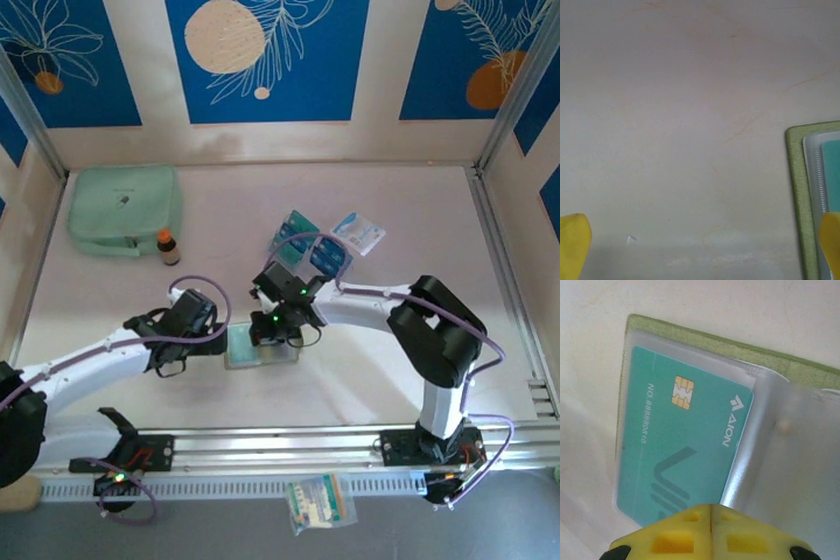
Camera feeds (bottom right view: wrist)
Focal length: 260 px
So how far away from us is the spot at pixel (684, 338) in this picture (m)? The depth is 0.100 m.
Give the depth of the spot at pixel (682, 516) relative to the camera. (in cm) Maybe 8.0 cm.
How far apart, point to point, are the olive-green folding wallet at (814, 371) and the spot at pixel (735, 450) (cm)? Around 3.6 cm, point to point.
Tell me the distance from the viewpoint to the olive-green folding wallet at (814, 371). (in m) Looks like 0.080 m.
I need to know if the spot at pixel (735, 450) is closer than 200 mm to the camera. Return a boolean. True
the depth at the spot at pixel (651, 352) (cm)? Close to 10.2 cm.
